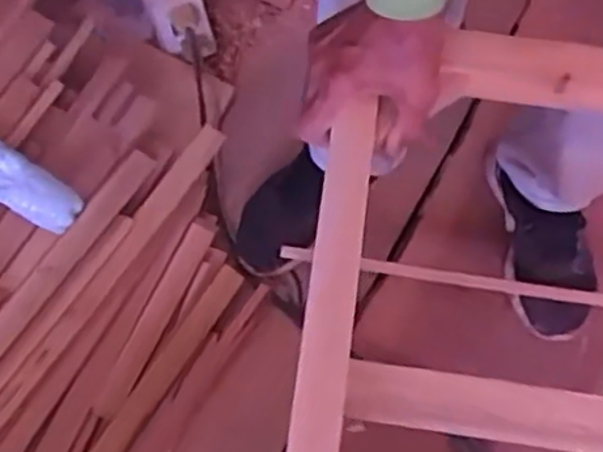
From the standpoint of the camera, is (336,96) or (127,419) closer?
(336,96)

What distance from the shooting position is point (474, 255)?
1.11 meters

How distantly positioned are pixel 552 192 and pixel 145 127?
0.50m

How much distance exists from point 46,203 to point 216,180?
0.787ft

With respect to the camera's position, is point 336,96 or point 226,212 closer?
point 336,96

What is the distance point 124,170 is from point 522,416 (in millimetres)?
549

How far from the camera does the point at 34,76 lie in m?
0.93

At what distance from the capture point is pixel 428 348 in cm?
95.1

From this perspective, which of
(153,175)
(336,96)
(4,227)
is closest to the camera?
(336,96)

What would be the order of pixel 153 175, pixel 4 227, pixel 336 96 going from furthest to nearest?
pixel 153 175 > pixel 4 227 > pixel 336 96

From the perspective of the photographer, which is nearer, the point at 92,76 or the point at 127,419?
the point at 127,419

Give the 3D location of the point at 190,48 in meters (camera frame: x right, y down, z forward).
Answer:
(-0.154, -0.245, 1.084)

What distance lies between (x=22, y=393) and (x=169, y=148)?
0.35 meters

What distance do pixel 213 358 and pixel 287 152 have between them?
13.05 inches

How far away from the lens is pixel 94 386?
895mm

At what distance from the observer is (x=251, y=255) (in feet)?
3.15

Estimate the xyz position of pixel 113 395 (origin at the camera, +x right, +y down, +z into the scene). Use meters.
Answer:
(-0.218, 0.196, 0.901)

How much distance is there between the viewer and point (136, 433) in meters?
0.89

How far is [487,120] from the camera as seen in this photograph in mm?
1125

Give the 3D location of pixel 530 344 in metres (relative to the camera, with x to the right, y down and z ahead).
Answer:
(0.287, 0.149, 0.995)

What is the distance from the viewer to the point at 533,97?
2.100ft

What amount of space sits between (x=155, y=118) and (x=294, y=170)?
0.19 m

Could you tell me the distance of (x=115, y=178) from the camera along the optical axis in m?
0.93
